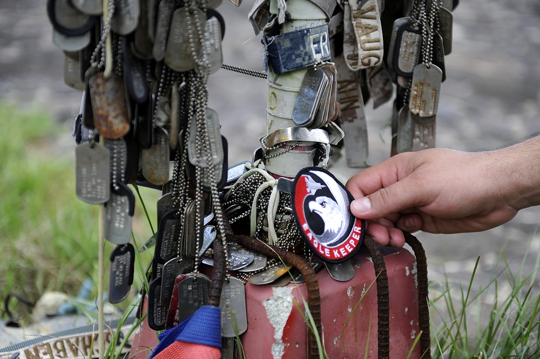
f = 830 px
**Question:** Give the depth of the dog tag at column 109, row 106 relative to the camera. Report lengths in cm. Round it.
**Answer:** 61

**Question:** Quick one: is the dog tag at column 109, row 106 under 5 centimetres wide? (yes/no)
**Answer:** Yes

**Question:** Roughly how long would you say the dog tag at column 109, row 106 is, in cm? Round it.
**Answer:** 5

